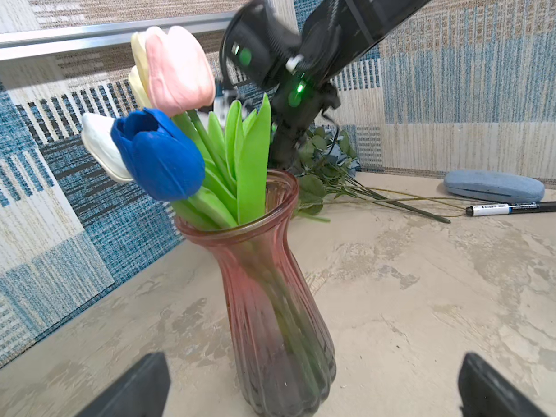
Flicking between left and right images of a stereo camera here, which would appear to jump more: the pink tulip at <179, 71> or the vase at <278, 309>?
the pink tulip

To slide the blue tulip at <156, 155> horizontally in the image until it touches the vase at <278, 309>, which way does the blue tulip at <156, 155> move, right or left?
right

From this camera angle, which side of the vase at <278, 309> should you search to find the blue tulip at <156, 155>: left or right?
left

Measuring in pixels up from the bottom edge of the photo, is the blue tulip at <156, 155> at a greater height than the pink tulip at <179, 71>?
no

If the pink tulip at <179, 71> and the vase at <278, 309> were lined up directly in front of the lens without changing how far each is from it, which would be at least partly hidden, the pink tulip at <179, 71> or the vase at <278, 309>?
the vase

Which side of the pink tulip at <179, 71> do I nudge, right or left, so it ends up closer to the middle of the image?
left

